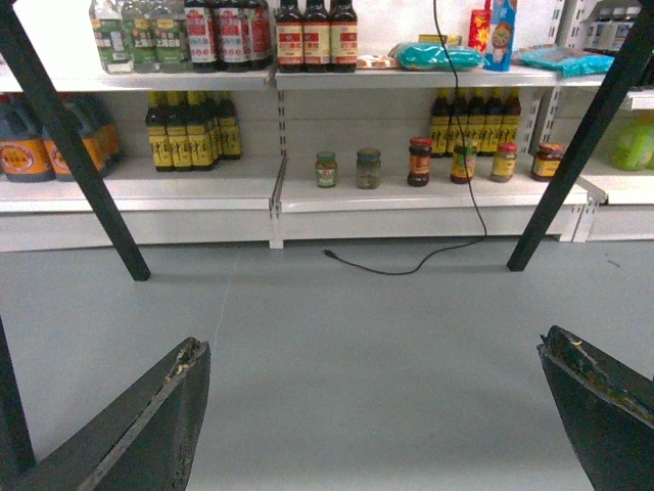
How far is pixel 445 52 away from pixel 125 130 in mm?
1073

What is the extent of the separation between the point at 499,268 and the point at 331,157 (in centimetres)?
58.3

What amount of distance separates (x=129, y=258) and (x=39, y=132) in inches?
21.28

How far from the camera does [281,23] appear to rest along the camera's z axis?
3.371 ft

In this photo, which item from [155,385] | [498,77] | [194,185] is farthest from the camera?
[194,185]

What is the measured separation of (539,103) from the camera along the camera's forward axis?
1460 mm

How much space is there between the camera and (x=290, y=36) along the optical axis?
3.410ft

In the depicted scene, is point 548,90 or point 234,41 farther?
point 548,90

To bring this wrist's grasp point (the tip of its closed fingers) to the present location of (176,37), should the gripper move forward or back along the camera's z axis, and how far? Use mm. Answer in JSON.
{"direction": "forward", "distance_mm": 960}

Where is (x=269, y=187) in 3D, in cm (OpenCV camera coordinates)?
(-19.1, -19.2, 123.1)

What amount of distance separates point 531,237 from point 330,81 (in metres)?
0.659

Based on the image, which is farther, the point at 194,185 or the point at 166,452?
the point at 194,185

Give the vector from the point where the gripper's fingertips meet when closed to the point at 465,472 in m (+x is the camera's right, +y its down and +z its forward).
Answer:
(0.208, 0.339, 0.567)

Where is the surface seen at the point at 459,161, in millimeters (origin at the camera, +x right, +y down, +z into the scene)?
(376, -271, 1224)

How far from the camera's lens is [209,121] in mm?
1316

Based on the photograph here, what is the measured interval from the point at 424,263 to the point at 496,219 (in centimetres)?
26.2

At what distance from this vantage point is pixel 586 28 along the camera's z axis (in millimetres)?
1329

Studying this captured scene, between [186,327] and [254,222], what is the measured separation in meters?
0.376

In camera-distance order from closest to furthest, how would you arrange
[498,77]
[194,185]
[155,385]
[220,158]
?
[155,385], [498,77], [194,185], [220,158]

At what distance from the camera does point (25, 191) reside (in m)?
1.201

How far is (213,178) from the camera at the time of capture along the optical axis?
129.3 cm

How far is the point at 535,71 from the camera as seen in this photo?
1.105 m

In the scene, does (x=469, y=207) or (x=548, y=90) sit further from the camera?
(x=548, y=90)

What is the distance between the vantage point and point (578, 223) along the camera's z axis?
1.266m

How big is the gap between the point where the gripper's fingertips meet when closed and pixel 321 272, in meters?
1.053

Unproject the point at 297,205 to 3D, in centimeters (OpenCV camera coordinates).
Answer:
(-10.1, -13.4, 117.5)

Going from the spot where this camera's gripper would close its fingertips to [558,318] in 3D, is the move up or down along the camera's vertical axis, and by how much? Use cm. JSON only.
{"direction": "down", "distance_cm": 13.9}
